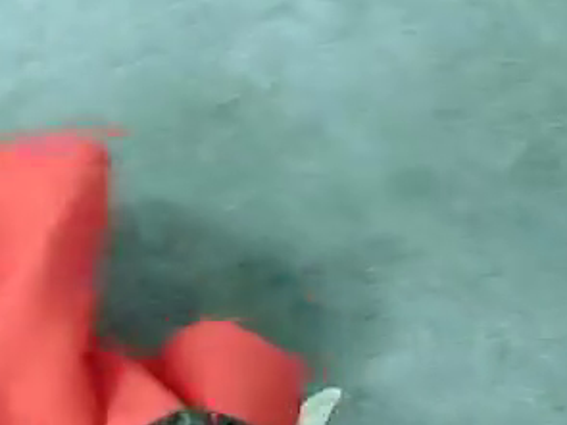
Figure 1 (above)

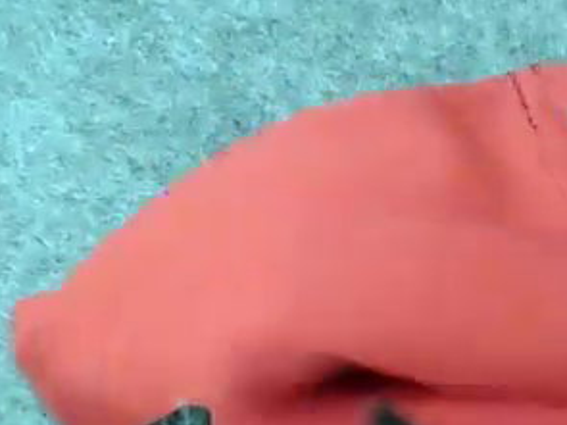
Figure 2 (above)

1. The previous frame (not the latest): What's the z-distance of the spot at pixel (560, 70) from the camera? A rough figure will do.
The depth of the spot at pixel (560, 70) is 23 cm.
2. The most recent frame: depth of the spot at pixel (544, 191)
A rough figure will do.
The distance between the lens and the spot at pixel (544, 191) is 19 cm.
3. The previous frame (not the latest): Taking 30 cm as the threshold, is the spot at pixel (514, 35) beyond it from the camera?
No.
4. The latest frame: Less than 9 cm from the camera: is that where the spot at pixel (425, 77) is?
No.
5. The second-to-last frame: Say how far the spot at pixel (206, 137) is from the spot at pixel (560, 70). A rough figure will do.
The real-world distance between the spot at pixel (206, 137) and the spot at pixel (560, 70) is approximately 9 cm.
